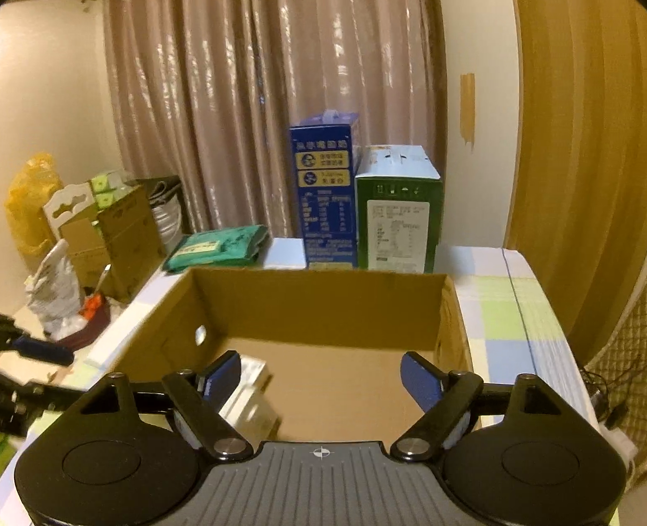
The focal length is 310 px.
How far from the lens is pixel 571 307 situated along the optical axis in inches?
26.34

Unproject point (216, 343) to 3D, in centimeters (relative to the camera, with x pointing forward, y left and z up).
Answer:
(42.8, 15.7, -11.5)

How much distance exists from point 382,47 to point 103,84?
1634mm

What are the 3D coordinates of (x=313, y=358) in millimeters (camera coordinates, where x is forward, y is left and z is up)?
(390, 13, -123)

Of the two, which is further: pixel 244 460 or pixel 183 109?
pixel 183 109

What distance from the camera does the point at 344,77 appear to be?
1202mm

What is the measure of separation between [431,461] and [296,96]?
1.481m

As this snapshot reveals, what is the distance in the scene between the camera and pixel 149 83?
1.299 meters

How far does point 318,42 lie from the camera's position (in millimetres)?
1161

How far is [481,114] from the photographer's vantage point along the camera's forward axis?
2.043ft

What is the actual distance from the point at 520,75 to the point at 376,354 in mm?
591

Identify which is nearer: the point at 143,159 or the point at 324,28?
the point at 324,28

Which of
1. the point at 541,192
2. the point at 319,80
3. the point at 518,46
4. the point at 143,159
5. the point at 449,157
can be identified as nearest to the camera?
the point at 518,46

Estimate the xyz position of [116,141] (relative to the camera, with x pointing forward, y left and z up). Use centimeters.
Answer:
(153.3, 128.0, 78.2)

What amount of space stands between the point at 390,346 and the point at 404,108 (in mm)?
1153

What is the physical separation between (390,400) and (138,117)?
6.159 ft

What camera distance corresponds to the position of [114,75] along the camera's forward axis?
1.291m

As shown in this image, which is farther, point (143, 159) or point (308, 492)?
point (143, 159)

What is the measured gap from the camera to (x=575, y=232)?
571mm

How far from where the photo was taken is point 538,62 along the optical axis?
415 mm

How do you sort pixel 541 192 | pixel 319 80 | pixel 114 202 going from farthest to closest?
1. pixel 319 80
2. pixel 114 202
3. pixel 541 192

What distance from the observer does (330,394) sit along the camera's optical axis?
13.36 inches

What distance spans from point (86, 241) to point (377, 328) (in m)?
1.135
